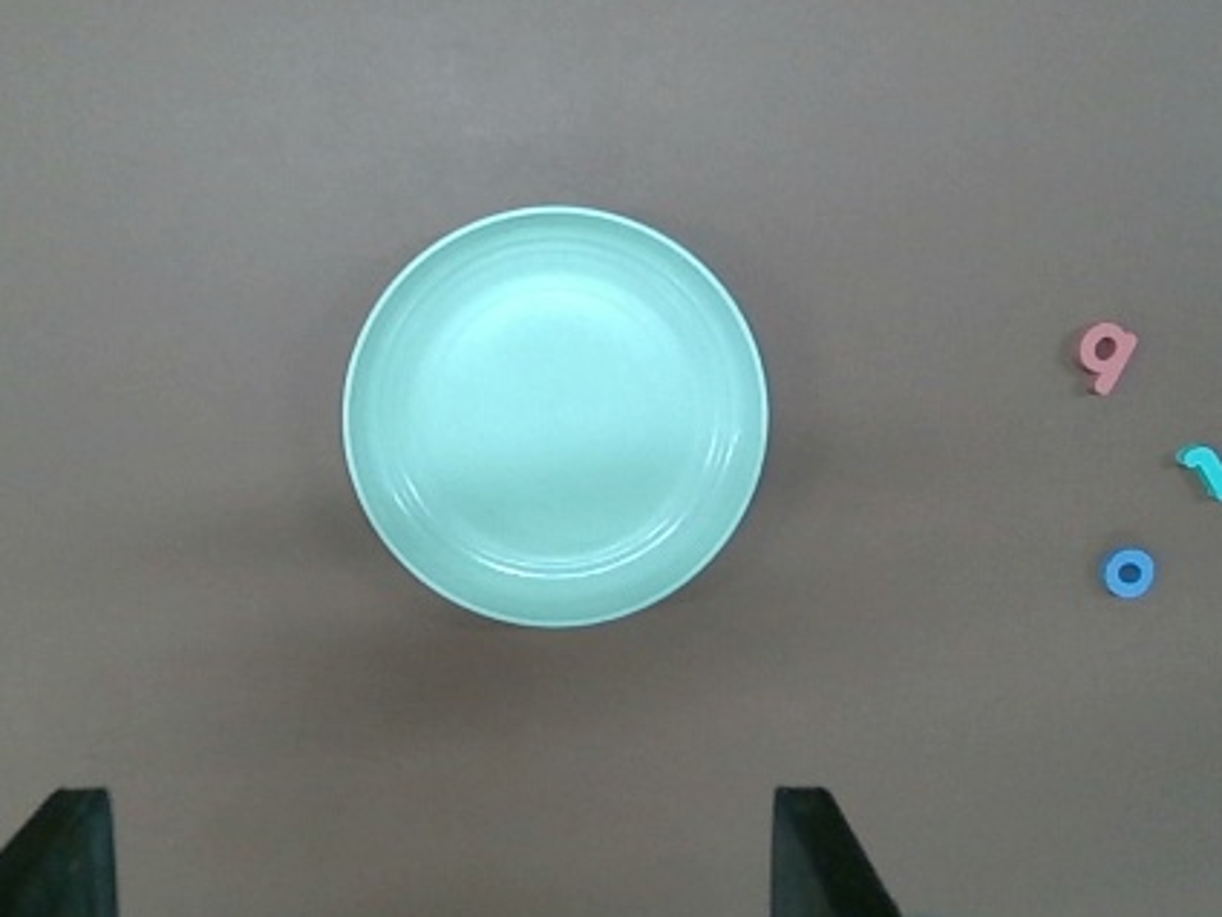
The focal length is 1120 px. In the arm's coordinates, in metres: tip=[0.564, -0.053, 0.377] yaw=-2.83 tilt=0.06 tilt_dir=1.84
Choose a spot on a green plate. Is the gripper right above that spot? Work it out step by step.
Green plate: at (554, 419)
Going straight down, the gripper lands at: (497, 405)
Gap right in the image ≈ 0.027 m
Gap up in the image ≈ -0.008 m
Image right, in the arm's axes = (cos(yaw), sin(yaw)) = (cos(-2.83), sin(-2.83)) = (-0.952, -0.307)
Image up, in the arm's axes = (-sin(yaw), cos(yaw)) = (0.307, -0.952)
Move = gap right * image right + gap up * image up = 0.027 * (-0.952, -0.307) + (-0.008) * (0.307, -0.952) = (-0.028, -0.001) m
Goal = tip + move = (0.564, -0.053) + (-0.028, -0.001) = (0.536, -0.054) m
Distance to move = sqrt((-0.028)^2 + (-0.001)^2) = 0.028 m
Lined up (within 0.02 m)? 0.028 >= 0.02, so no
